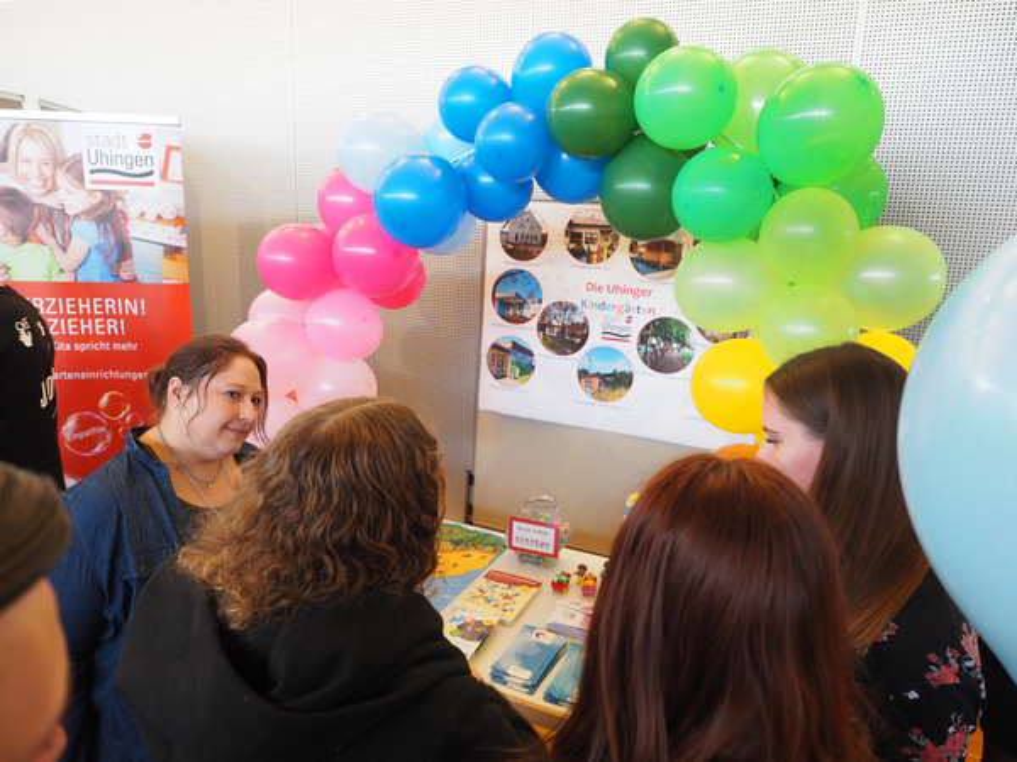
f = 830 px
The camera's distance to pixel (773,539) comes out to 1.01 m.
Pixel (339,517) lies at roughly 1.20 m from the camera.
From the lens, the dark green balloon near (641,190) is about 1.84 m away.
The camera is separated from the light green balloon near (894,278) by 1.77 m.
The direct distance between the light green balloon near (894,278) and the dark green balloon near (641,190) works out to 0.57 m.
The depth of pixel (900,591) is 1.33 m.
The distance of pixel (773,539) from pixel (339,517) is about 0.60 m.
